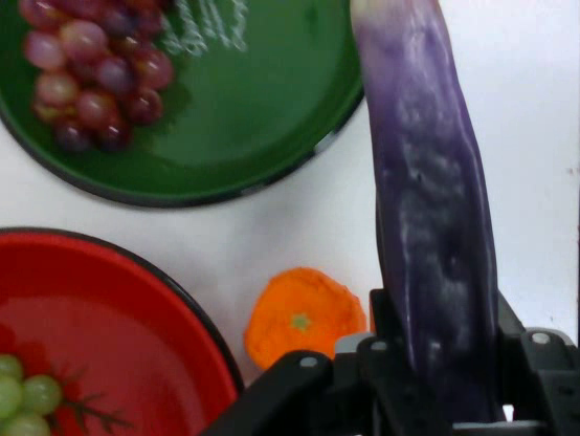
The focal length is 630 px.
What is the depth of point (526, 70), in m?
0.355
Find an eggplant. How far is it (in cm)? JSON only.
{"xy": [435, 241], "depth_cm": 16.1}
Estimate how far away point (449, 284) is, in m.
0.161
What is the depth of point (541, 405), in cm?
11.7
